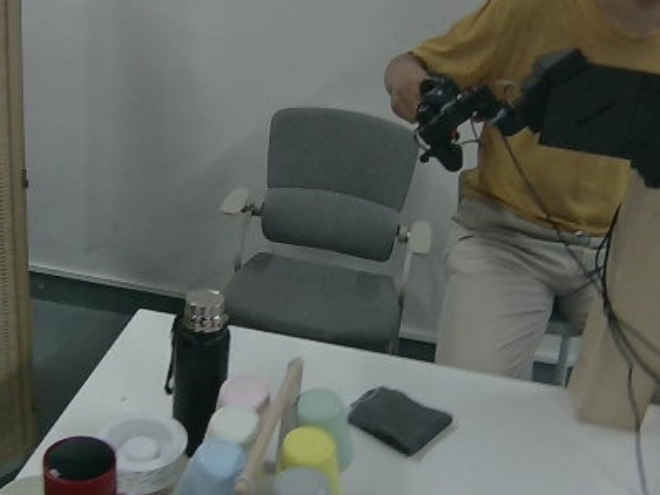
The range from the camera to pixel (522, 40) is one hundred forty-two centimetres.
From the viewpoint of this photo, pixel (88, 50) is two hundred fifty-one centimetres away.
From the viewpoint of this photo, pixel (614, 254) is one hundred thirteen centimetres away.
Pixel (476, 431) appears at a camera distance of one hundred sixteen centimetres.
Relative to the camera, pixel (326, 489) sits at a depth of seventy-six centimetres.
The z-distance from the camera to pixel (75, 230) is two hundred seventy-eight centimetres.
The segment joining pixel (75, 230) and pixel (522, 40) has a length of one hundred eighty-nine centimetres.
The z-distance from the camera to pixel (140, 150) is two hundred sixty-three centimetres.
